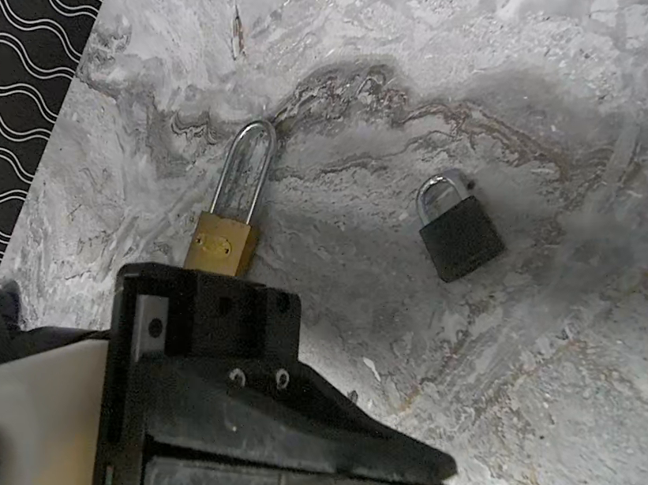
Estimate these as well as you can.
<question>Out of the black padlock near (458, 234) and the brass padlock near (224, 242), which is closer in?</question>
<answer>the black padlock</answer>
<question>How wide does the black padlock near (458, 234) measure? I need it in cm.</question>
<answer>It's about 3.3 cm across.</answer>
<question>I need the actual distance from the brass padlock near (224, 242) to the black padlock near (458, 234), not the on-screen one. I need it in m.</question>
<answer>I get 0.163 m.</answer>
